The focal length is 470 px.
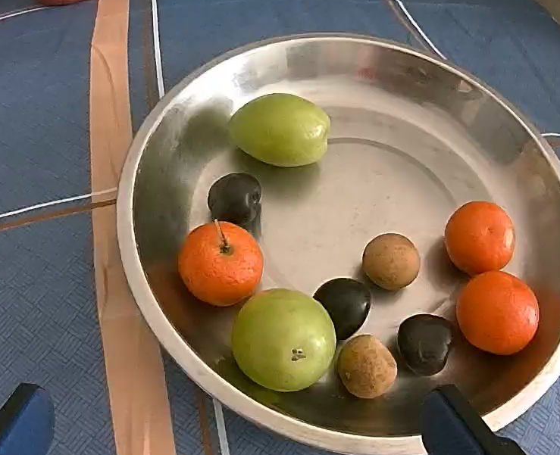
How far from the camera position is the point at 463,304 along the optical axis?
0.651 ft

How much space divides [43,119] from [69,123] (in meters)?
0.020

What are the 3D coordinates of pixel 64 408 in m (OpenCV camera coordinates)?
(-0.092, 0.078, 0.175)

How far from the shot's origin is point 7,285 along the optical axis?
0.202 meters

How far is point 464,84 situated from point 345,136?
83mm

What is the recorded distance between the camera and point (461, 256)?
211 millimetres

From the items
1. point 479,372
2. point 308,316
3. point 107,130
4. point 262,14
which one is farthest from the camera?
point 262,14

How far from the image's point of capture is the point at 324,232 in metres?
0.232

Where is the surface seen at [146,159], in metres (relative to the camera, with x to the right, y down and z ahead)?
(-0.063, -0.033, 0.213)

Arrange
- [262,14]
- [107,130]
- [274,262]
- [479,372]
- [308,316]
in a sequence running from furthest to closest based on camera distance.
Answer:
[262,14]
[107,130]
[274,262]
[479,372]
[308,316]

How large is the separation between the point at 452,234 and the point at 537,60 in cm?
23.6

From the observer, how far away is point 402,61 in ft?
0.882

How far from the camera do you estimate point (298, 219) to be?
0.771 feet

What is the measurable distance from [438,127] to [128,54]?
20.6cm

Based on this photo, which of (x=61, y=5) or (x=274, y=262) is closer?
(x=274, y=262)

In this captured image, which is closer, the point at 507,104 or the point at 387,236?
the point at 387,236

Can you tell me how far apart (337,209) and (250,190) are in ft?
0.158

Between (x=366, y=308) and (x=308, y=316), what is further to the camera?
(x=366, y=308)

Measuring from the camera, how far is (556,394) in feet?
0.625

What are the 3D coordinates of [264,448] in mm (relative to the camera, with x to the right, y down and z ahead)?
(-5, 89, 173)

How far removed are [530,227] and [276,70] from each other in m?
0.169

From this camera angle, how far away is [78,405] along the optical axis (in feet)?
0.577

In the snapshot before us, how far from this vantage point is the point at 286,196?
242 millimetres
